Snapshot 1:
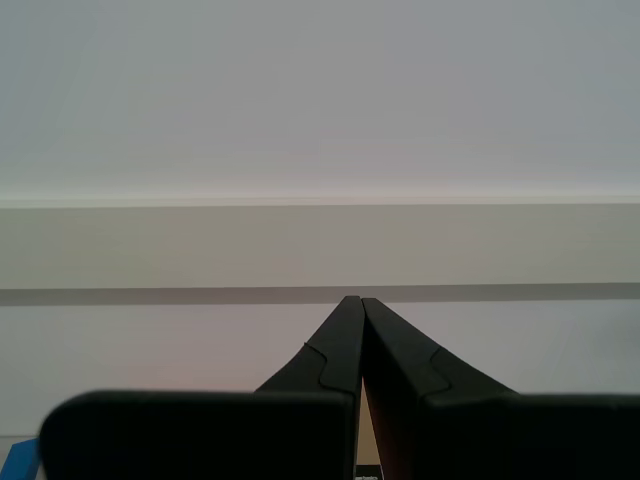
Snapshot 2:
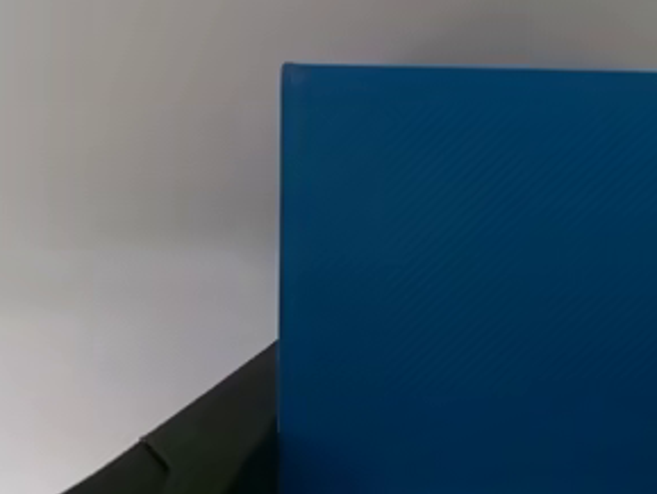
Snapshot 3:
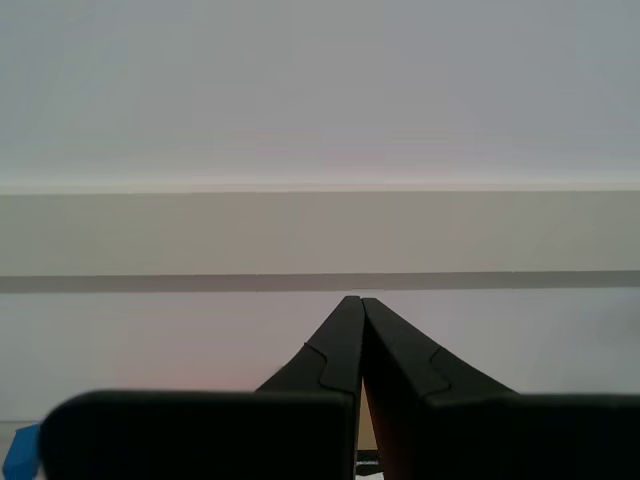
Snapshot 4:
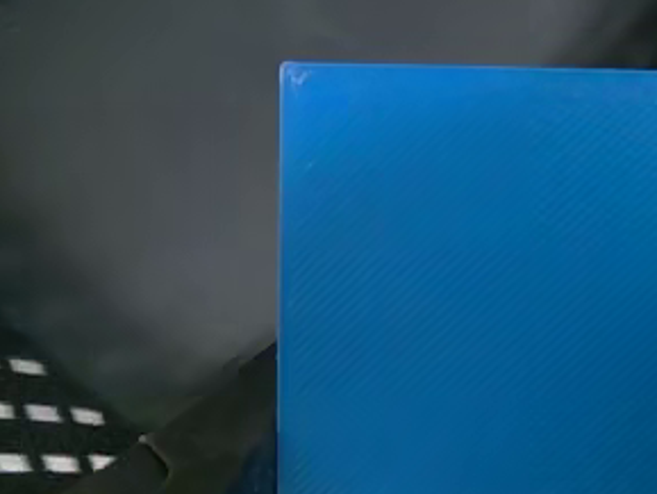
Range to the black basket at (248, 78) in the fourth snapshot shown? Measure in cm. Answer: 21.3
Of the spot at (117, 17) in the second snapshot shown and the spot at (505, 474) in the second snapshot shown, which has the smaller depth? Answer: spot at (505, 474) in the second snapshot shown
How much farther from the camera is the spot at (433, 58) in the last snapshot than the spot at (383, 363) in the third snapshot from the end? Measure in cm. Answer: 13.6
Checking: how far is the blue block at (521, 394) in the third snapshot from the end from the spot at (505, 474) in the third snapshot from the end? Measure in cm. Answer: 0.7
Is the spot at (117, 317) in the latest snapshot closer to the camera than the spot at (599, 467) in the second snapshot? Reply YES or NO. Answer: NO
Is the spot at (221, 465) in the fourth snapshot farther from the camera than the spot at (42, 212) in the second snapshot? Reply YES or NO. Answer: NO
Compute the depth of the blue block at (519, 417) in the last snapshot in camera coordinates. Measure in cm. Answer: 7.7
